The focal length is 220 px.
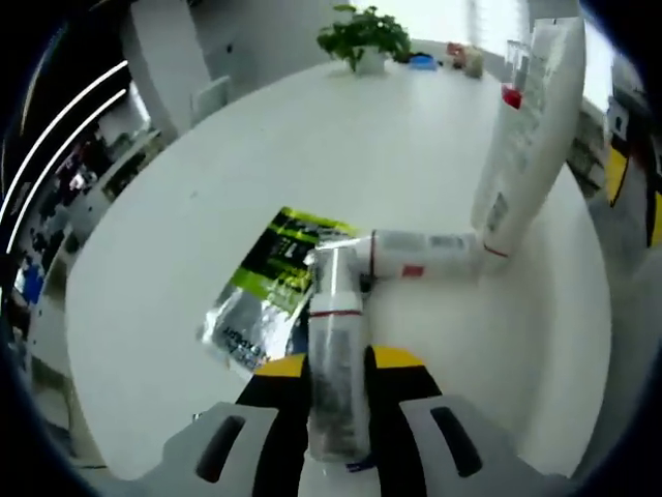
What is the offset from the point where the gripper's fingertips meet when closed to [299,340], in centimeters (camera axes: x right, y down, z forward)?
(-2.4, 1.5, 2.2)

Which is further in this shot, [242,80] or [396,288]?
[242,80]

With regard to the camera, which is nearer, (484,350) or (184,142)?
(484,350)

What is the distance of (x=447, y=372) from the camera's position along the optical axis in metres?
0.117

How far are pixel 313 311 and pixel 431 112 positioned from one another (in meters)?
0.447

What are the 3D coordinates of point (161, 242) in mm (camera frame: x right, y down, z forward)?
(-253, -8, 246)

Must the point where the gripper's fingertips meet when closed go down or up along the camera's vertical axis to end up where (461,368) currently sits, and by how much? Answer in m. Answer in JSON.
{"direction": "down", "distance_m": 0.032}

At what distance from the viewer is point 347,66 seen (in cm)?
90.0

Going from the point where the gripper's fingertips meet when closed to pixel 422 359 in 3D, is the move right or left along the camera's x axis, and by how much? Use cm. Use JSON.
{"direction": "right", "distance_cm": 6.1}

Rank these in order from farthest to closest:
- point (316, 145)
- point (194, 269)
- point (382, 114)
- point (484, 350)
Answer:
point (382, 114) > point (316, 145) > point (194, 269) > point (484, 350)

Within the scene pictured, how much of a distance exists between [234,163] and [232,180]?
0.061 m

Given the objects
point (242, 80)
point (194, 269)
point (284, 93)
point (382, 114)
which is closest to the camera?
point (194, 269)

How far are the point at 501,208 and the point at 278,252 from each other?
0.587 ft

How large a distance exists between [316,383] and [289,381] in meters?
0.018

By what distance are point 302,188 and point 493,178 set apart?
0.201 metres

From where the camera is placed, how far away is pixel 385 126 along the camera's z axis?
32.5 cm

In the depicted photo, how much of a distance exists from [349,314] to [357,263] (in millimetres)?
36

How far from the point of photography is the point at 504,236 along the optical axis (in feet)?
0.365

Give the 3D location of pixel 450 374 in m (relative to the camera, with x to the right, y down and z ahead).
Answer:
(0.077, 0.085, 0.116)

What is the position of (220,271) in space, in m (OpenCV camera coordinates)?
(-0.114, 0.024, 0.196)

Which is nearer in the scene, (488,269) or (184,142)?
(488,269)

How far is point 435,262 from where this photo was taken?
0.140 metres

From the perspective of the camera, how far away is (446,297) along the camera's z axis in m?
0.149

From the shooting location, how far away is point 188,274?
20.1 centimetres

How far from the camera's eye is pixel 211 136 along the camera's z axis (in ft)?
1.616

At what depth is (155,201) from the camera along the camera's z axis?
33.4 cm

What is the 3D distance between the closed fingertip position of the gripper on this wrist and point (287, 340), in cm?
4.3
